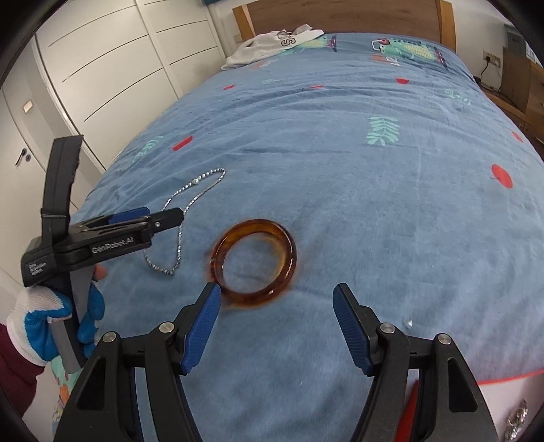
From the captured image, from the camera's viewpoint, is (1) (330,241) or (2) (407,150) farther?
(2) (407,150)

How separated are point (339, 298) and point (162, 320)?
162 mm

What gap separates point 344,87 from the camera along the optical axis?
36.4 centimetres

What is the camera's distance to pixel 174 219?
0.193 meters

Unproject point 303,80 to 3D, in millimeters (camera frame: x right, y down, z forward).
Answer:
(70, -394, 441)

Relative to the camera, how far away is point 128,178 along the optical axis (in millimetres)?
360

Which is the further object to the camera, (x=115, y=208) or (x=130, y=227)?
(x=115, y=208)

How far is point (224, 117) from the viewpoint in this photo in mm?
374

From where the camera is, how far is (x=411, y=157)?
0.205 metres

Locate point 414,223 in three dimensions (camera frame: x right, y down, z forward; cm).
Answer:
(12.1, -0.7, 15.7)

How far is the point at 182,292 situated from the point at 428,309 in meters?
0.208

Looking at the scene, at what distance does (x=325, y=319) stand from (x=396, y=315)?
0.051 m

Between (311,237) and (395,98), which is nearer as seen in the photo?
(311,237)

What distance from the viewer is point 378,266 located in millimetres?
145

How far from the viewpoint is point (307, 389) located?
0.353 feet

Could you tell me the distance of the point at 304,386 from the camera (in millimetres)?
109

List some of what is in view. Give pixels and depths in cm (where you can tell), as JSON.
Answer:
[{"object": "bangle", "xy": [253, 263]}, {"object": "garment", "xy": [272, 46]}, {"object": "bed", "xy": [390, 211], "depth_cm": 17.0}]
